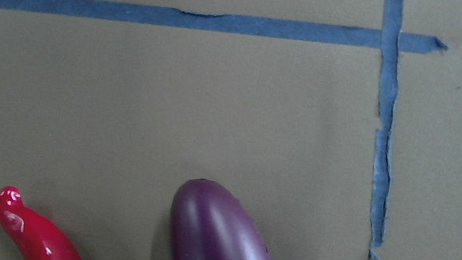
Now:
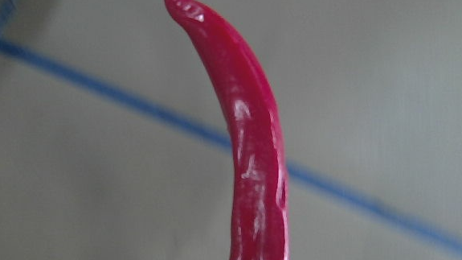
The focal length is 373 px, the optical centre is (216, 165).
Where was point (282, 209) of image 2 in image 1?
moved
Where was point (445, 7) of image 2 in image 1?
out of view
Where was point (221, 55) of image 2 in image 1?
moved
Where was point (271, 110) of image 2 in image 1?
moved
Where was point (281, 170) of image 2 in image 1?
moved
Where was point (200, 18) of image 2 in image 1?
moved
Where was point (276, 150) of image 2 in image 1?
moved
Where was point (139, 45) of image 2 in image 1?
out of view
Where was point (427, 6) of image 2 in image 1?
out of view
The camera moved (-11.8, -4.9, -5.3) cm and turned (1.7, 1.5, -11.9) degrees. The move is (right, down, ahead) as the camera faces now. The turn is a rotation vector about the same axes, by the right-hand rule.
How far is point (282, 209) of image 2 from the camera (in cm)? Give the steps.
In image 1: it moved, so can't triangulate
Depth by eye ≈ 14.7 cm
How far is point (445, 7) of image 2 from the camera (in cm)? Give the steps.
In image 1: out of view, so can't triangulate
Depth by eye ≈ 27.0 cm
